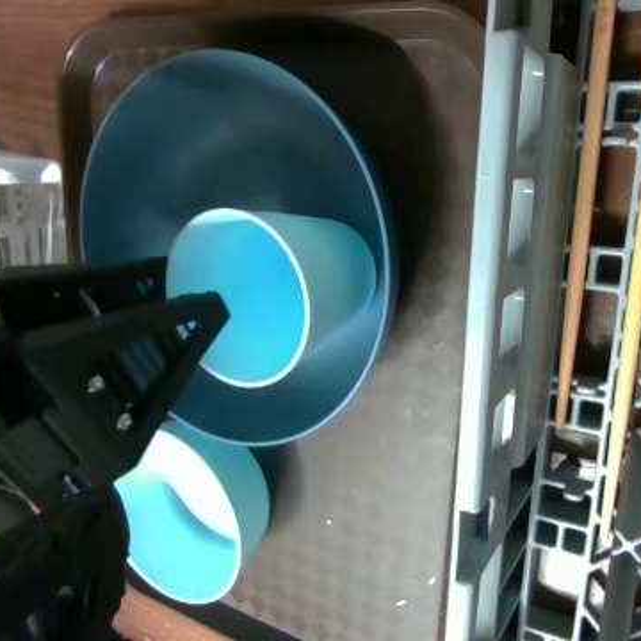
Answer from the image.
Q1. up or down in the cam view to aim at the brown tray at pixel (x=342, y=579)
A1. down

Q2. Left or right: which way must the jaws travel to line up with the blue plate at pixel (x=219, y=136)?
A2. left

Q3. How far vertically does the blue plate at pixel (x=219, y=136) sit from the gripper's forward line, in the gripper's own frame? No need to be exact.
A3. up by 29 millimeters

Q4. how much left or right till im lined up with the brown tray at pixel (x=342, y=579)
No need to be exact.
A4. left by 38 millimeters

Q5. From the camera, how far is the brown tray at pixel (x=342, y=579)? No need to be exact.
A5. about 371 millimeters

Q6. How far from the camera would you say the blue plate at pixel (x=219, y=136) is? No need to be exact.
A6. about 326 millimeters

